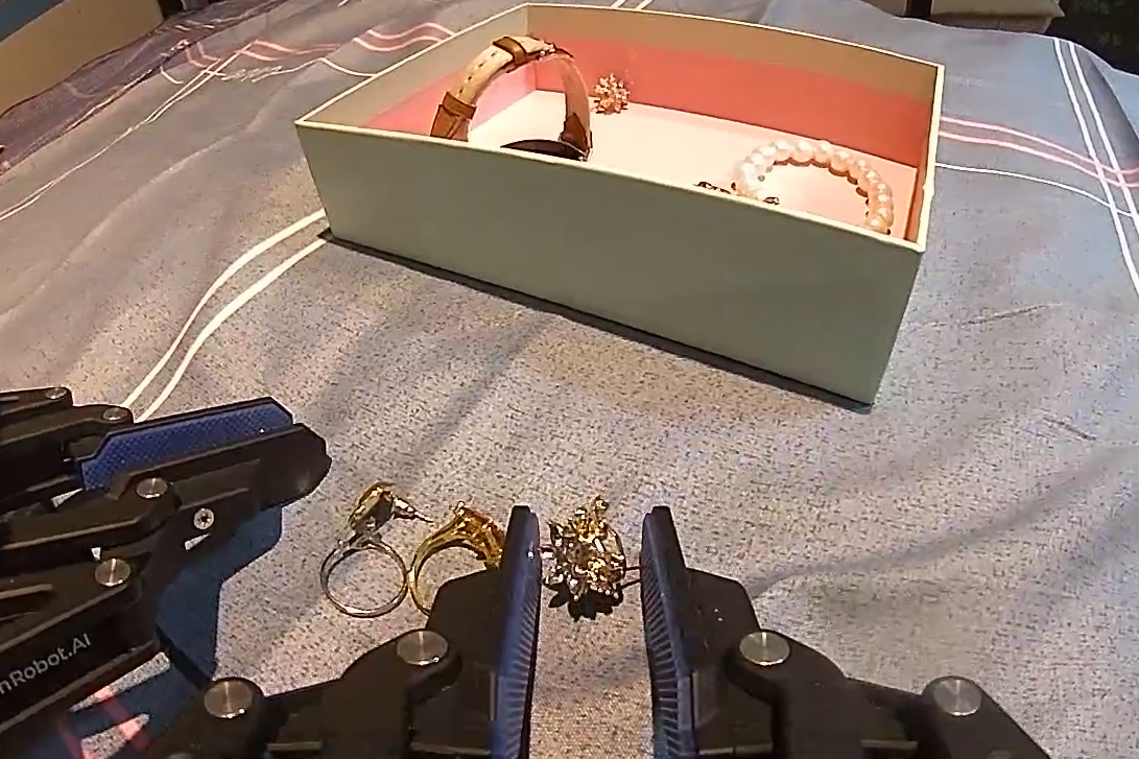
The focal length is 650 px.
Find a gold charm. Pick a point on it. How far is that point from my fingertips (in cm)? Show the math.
Where the fingertips would meet: at (590, 538), depth ≈ 12.9 cm
Gold charm: at (585, 569), depth ≈ 12.5 cm
Forward = object depth - fingertip depth = 12.5 - 12.9 = -0.4 cm
Right of the fingertips ≈ -0.1 cm
Down from the fingertips ≈ 0.5 cm
Total distance = √(forward² + right² + down²) = √((-0.4)² + (-0.1)² + 0.5²) = 0.6 cm
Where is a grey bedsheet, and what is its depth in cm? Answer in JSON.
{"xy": [1130, 484], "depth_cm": 11.8}
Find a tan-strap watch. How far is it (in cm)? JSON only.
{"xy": [515, 50], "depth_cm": 20.2}
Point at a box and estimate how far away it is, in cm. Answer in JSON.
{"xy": [787, 291], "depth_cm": 14.5}
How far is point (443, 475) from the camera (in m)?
0.149
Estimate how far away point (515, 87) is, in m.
0.299
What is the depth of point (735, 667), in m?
0.074
